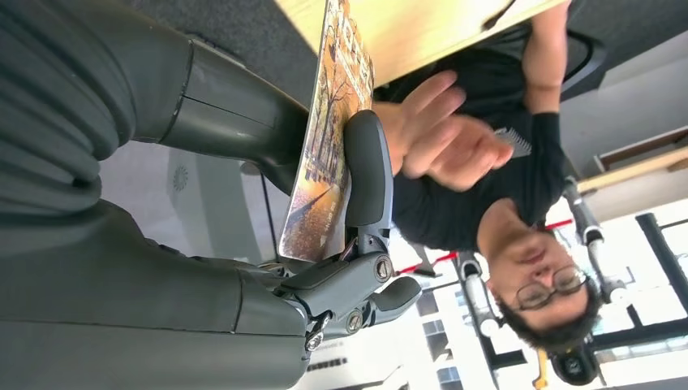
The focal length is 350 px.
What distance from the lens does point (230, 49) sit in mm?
1467

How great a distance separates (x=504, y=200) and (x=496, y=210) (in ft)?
0.125

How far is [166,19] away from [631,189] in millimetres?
2945

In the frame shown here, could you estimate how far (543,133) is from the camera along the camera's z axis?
863 mm

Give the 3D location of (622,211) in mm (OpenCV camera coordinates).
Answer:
(1949, 81, 2410)

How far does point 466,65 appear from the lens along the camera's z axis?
2.601 feet

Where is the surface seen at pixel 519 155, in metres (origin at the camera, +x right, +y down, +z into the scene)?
(0.430, -0.108, 0.847)

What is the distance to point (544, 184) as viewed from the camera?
0.849m

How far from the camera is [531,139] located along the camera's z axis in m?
0.855

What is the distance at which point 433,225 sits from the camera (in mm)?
829

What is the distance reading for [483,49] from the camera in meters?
0.791

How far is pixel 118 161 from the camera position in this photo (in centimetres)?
212.2

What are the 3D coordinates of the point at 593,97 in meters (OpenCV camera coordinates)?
(1.926, -0.784, 2.660)

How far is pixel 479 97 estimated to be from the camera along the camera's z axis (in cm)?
81.4
